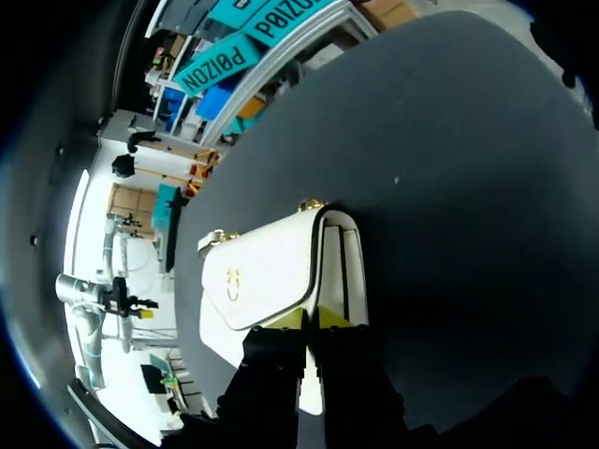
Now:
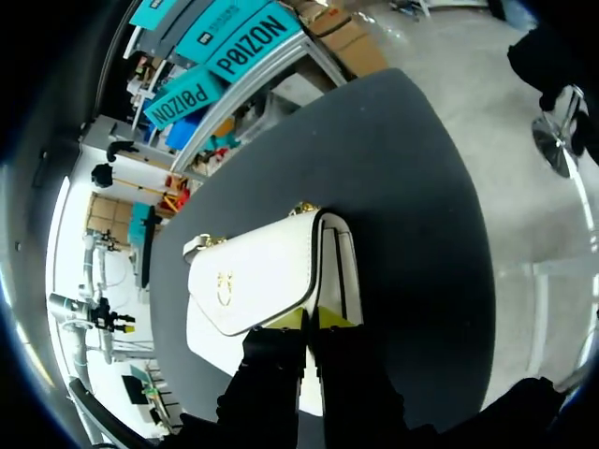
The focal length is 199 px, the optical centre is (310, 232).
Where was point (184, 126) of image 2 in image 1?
[218, 93]
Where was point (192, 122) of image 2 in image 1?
[226, 88]
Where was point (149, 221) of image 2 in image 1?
[175, 202]
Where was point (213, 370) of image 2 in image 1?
hidden
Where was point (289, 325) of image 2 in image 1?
on the gripper
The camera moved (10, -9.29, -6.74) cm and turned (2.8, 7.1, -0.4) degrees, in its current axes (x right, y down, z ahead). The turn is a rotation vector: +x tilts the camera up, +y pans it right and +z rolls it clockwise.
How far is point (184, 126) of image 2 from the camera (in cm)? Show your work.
Match in image 1: (218, 93)
Lens distortion: too large to triangulate
Estimated depth ≈ 68.3 cm
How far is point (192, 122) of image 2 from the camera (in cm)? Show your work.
Match in image 1: (226, 88)
Lens distortion: too large to triangulate
Estimated depth ≈ 68.9 cm
